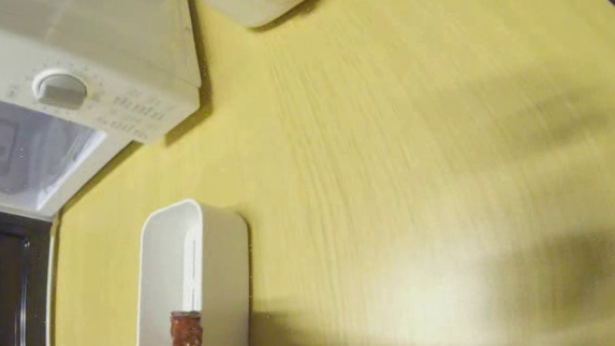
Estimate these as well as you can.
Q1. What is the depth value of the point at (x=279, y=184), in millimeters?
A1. ~238 millimeters

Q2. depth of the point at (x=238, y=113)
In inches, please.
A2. ~11.3 inches

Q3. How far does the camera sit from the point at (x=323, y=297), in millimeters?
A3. ~187 millimeters

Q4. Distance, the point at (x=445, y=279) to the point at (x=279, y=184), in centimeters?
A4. ~13.2 centimeters

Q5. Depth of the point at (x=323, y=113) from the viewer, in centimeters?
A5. ~23.9 centimeters

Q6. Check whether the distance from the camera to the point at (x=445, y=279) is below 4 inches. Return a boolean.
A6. False

